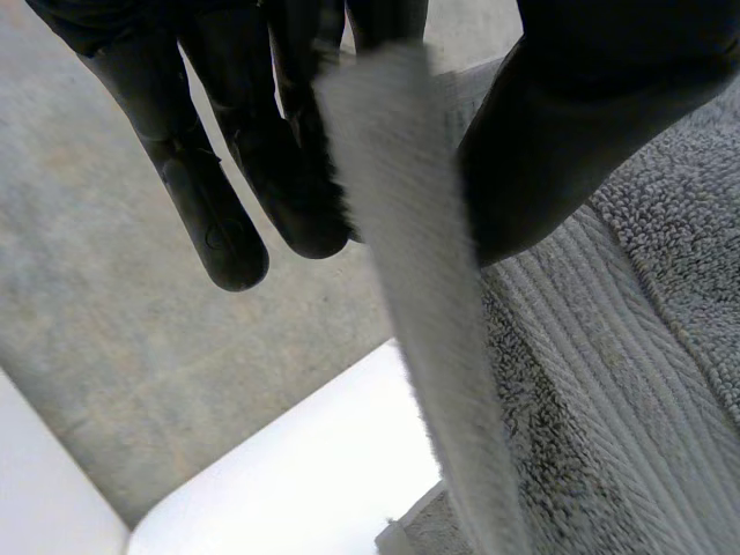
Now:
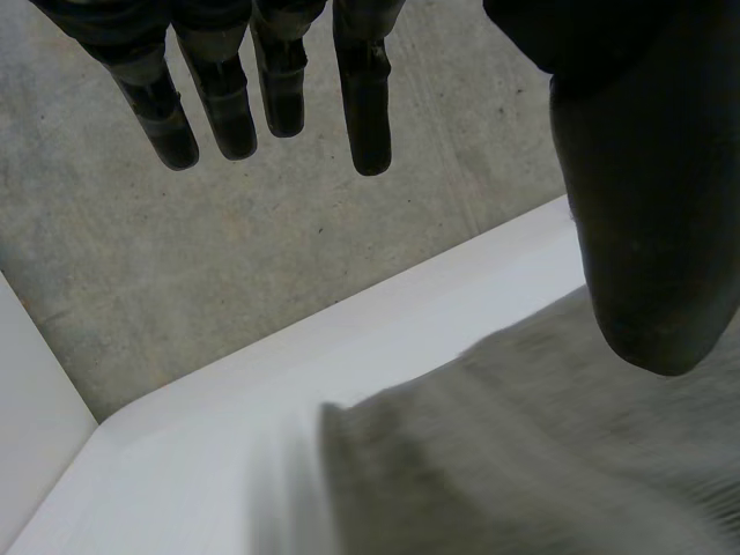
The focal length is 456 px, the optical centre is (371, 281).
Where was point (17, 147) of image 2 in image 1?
[25, 262]
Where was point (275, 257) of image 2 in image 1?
[287, 331]
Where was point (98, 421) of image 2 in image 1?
[130, 528]
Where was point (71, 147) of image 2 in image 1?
[78, 255]
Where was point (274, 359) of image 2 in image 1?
[307, 433]
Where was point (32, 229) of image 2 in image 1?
[45, 341]
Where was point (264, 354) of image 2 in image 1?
[293, 430]
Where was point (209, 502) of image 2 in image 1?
out of view
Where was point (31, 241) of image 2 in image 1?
[44, 353]
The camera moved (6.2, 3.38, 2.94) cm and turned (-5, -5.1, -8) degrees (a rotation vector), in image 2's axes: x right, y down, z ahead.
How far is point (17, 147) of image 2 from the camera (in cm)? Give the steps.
In image 1: (25, 262)
Lens distortion: small
Corrected for the turn = (25, 262) rotated by (5, 5.1, 8) degrees = (90, 181)
Parallax in x = 90 - 17 = 73 px
Pixels from centre = 90 - 371 = -281 px
Depth = (focal length × move right - pixels from centre × move ahead) / parallax = (456 × 6.2 - (-281) × 2.94) / 73 = (2827.2 - (-826.14)) / 73 = 3653.34 / 73 = 50.0 cm
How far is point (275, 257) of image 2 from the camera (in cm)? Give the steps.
In image 1: (287, 331)
Lens distortion: small
Corrected for the turn = (287, 331) rotated by (5, 5.1, 8) degrees = (325, 282)
Parallax in x = 325 - 275 = 50 px
Pixels from centre = 325 - 371 = -46 px
Depth = (focal length × move right - pixels from centre × move ahead) / parallax = (456 × 6.2 - (-46) × 2.94) / 50 = (2827.2 - (-135.24)) / 50 = 2962.44 / 50 = 59.2 cm
